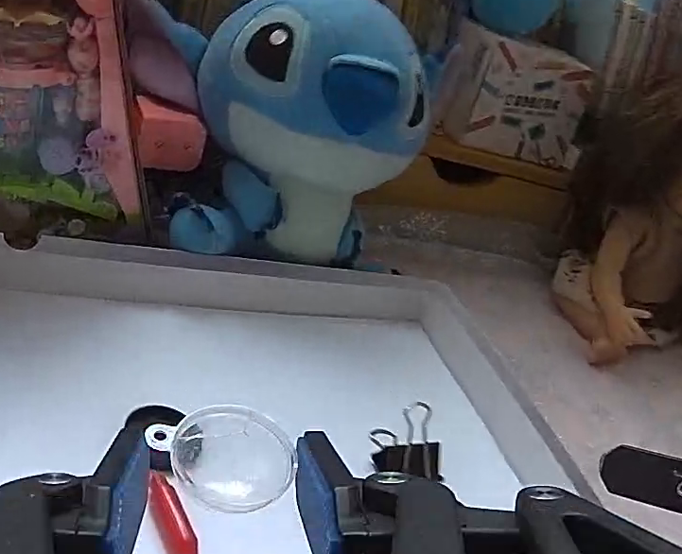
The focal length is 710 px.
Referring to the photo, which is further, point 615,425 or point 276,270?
point 615,425

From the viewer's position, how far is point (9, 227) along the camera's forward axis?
0.349 metres

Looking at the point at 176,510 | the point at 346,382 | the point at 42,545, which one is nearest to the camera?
the point at 42,545

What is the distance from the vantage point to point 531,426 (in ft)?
1.223

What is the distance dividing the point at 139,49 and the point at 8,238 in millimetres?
148

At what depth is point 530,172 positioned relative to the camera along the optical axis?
0.601 metres

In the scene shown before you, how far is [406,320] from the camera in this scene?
1.522ft

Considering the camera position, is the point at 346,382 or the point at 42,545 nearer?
the point at 42,545

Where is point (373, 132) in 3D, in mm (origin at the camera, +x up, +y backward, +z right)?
(81, -396, 19)

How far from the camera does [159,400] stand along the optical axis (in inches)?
12.64

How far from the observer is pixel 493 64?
541mm

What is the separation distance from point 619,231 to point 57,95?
0.446 m

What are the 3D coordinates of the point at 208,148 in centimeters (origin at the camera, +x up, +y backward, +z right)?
(7.7, -41.2, -7.8)

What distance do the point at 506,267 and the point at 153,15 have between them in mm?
350

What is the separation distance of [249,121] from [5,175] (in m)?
0.137

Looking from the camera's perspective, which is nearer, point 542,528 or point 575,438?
point 542,528

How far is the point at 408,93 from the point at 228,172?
0.116 meters

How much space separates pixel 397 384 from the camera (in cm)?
40.5

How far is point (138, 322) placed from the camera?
0.363 metres

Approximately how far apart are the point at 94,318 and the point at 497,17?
0.396m

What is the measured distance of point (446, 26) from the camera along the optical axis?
570mm

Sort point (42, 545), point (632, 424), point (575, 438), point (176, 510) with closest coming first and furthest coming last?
point (42, 545) < point (176, 510) < point (575, 438) < point (632, 424)

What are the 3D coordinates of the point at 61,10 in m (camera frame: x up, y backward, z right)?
(0.133, -0.312, -0.134)
